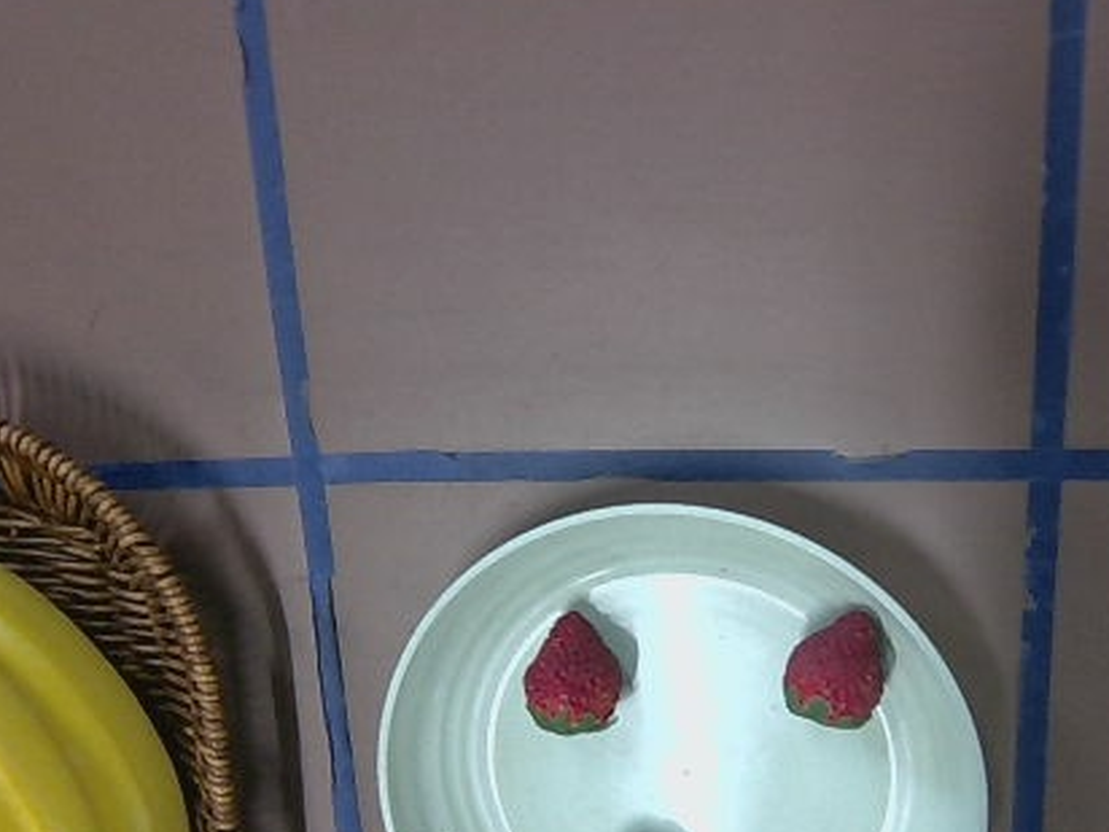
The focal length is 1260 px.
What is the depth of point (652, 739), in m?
0.41
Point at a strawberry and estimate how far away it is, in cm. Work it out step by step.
Position in the image: (571, 682)
Endpoints: (549, 728), (602, 640)
Span in the image = √((602 - 549)² + (728 - 640)²) = 103 px
Actual span ≈ 3.2 cm
Depth = focal length × actual span / span in the image = 1260 × 3.2 / 103 = 39.1 cm
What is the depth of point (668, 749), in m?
0.42
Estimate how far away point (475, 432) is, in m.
0.40
